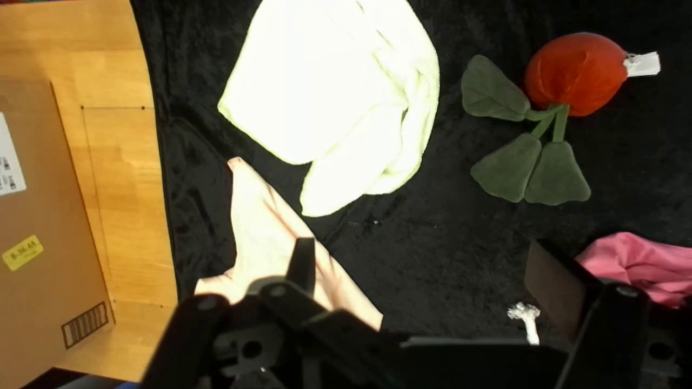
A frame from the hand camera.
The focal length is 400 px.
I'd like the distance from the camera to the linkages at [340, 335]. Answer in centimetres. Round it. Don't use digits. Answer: Nine centimetres
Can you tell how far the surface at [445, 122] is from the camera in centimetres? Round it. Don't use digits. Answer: Forty-six centimetres
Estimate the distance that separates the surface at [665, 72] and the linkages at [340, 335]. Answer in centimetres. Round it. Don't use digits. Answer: Forty-eight centimetres
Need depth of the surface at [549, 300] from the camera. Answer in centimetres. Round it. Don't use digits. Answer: Fourteen centimetres
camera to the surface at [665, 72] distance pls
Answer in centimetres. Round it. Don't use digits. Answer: Forty centimetres
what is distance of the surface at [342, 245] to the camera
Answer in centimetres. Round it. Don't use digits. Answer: Fifty-two centimetres
